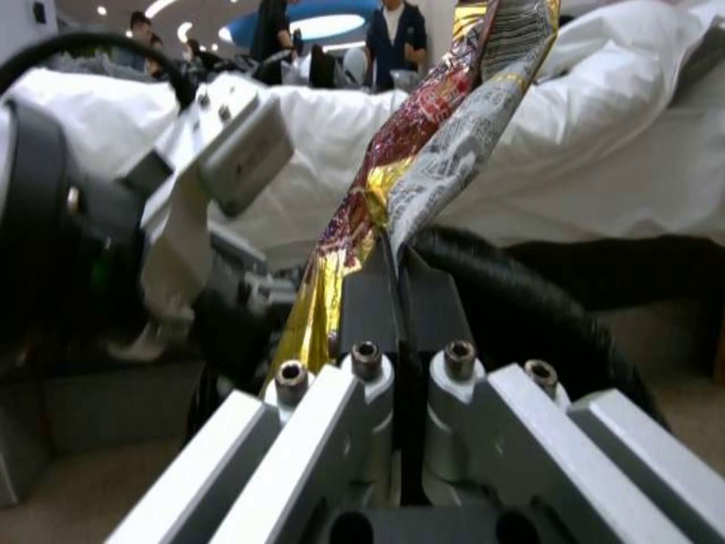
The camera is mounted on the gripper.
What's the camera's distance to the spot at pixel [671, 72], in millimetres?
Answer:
762 mm.
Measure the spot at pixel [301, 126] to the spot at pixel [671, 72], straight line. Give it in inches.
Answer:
They're about 30.4 in apart.
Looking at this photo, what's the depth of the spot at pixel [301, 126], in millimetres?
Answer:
Roughly 643 mm.
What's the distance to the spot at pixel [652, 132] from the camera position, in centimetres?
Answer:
Looks like 77.8 cm.
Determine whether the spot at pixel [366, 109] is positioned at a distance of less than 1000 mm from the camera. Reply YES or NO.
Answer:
YES
